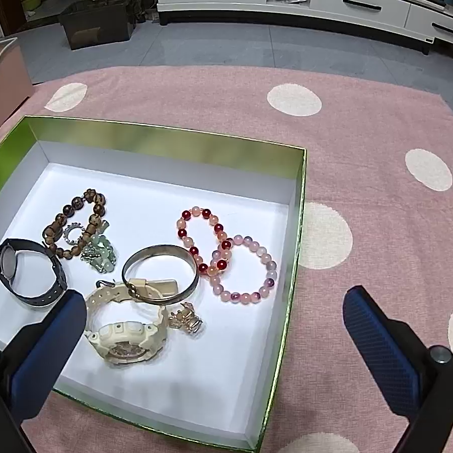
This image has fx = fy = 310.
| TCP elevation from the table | 10.6 cm. |
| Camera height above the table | 23.2 cm. |
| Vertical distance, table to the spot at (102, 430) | 0.0 cm. |
